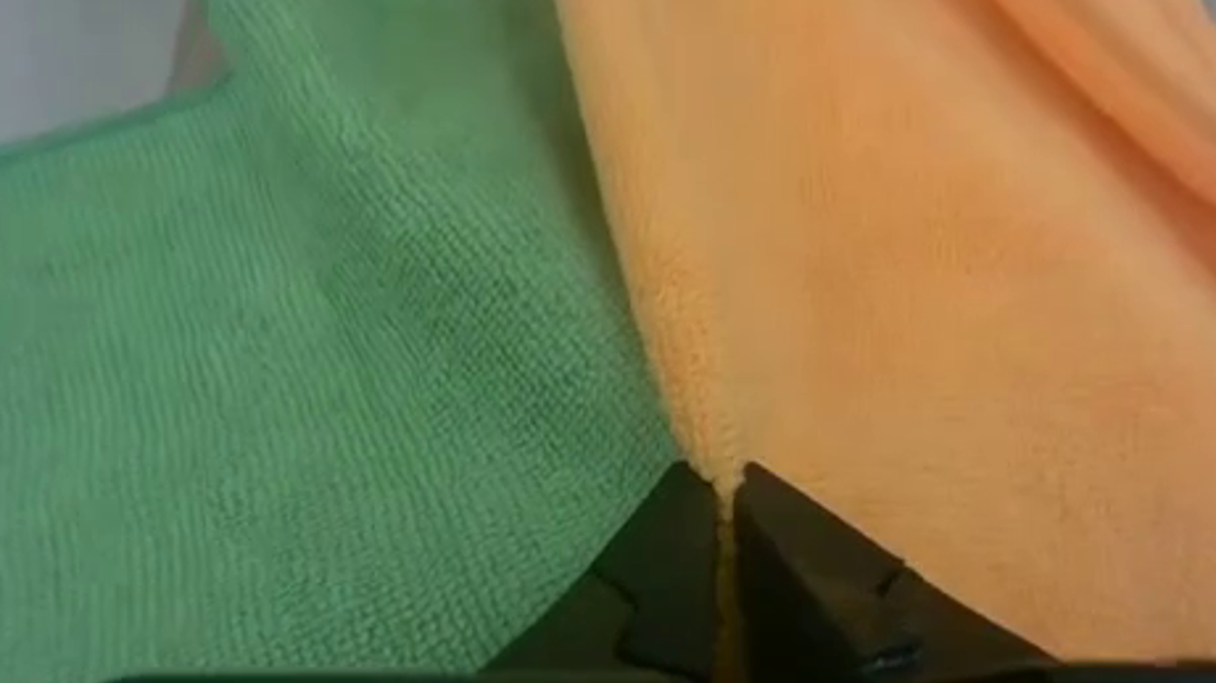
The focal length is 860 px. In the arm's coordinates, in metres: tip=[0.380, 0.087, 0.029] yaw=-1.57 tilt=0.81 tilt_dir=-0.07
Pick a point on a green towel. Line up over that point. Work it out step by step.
Green towel: pixel (225, 420)
Where the gripper would land: (683, 540)
Error right in the image ≈ -0.076 m
Error up in the image ≈ 0.020 m
Image right, in the arm's axes = (cos(yaw), sin(yaw)) = (cos(-1.57), sin(-1.57)) = (0.001, -1.000)
Image up, in the arm's axes = (-sin(yaw), cos(yaw)) = (1.000, 0.001)
Move = error right · image right + error up · image up = -0.076 · (0.001, -1.000) + 0.020 · (1.000, 0.001) = (0.020, 0.076) m
Goal = tip + move = (0.380, 0.087) + (0.020, 0.076) = (0.400, 0.163) m
Distance to move = √(0.020² + 0.076²) = 0.079 m
Already lined up (within 0.02 m)? 0.079 ≥ 0.02, so no
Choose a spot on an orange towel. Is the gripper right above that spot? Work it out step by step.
Orange towel: pixel (1016, 304)
Where the gripper would land: (683, 540)
Error right in the image ≈ 0.061 m
Error up in the image ≈ 0.043 m
Image right, in the arm's axes = (cos(yaw), sin(yaw)) = (cos(-1.57), sin(-1.57)) = (0.001, -1.000)
Image up, in the arm's axes = (-sin(yaw), cos(yaw)) = (1.000, 0.001)
Move = error right · image right + error up · image up = 0.061 · (0.001, -1.000) + 0.043 · (1.000, 0.001) = (0.043, -0.061) m
Goal = tip + move = (0.380, 0.087) + (0.043, -0.061) = (0.423, 0.026) m
Distance to move = √(0.043² + (-0.061)²) = 0.075 m
Lined up (within 0.02 m)? 0.075 ≥ 0.02, so no
